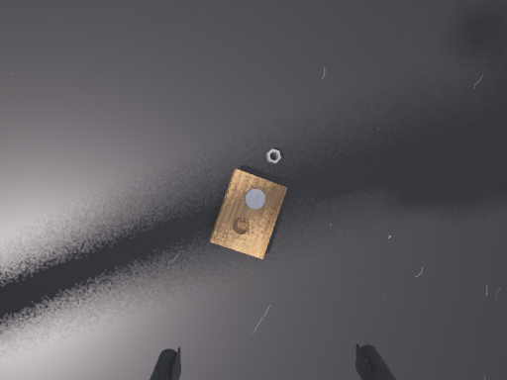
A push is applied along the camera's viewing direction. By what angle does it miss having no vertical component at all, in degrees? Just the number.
79
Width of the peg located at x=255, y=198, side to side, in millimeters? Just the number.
18
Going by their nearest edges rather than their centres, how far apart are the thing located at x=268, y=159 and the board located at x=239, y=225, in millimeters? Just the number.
19
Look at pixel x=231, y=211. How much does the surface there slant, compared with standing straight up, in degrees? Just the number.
90
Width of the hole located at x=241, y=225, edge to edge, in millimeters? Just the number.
16
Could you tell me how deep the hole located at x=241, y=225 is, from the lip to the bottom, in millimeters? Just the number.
8
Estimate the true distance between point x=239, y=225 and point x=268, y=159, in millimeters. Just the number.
69
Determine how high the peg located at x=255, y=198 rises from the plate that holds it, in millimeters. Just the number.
9
